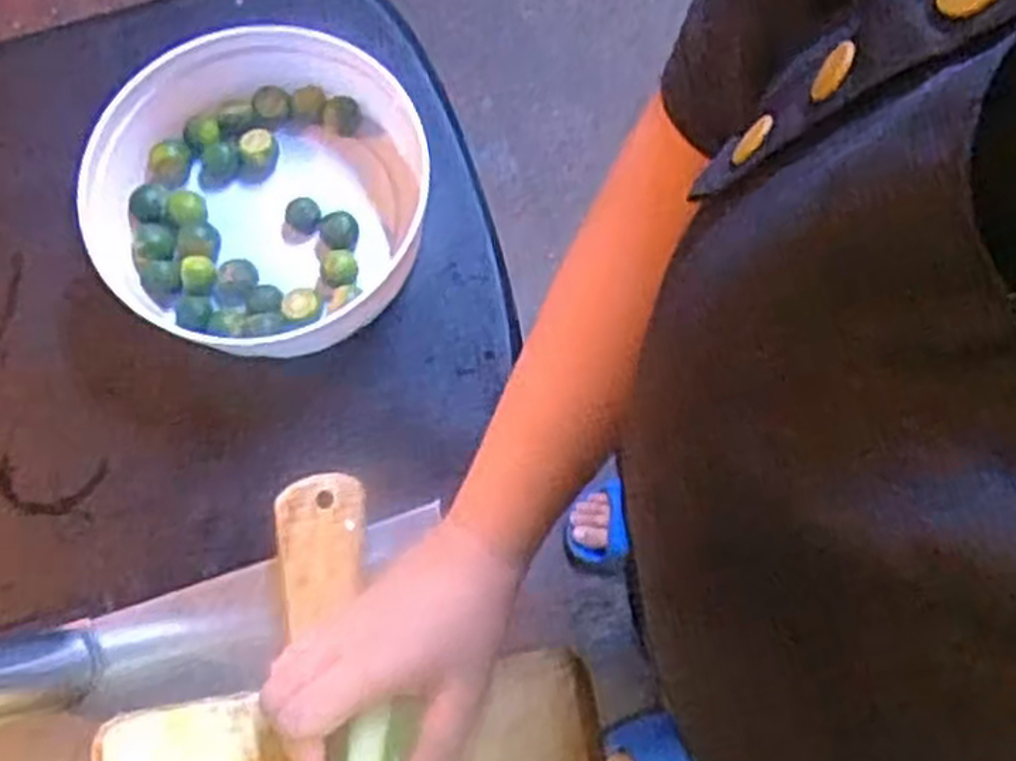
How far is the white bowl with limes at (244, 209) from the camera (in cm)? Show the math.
Edge pixels: (76, 191), (430, 191)
True size ~ 23.0 cm
Size in pixels = 430 - 76 = 354 px
Focal length ~ 1000 px
Depth = focal length * true size / size in pixels = 1000 * 23.0 / 354 = 65.0 cm
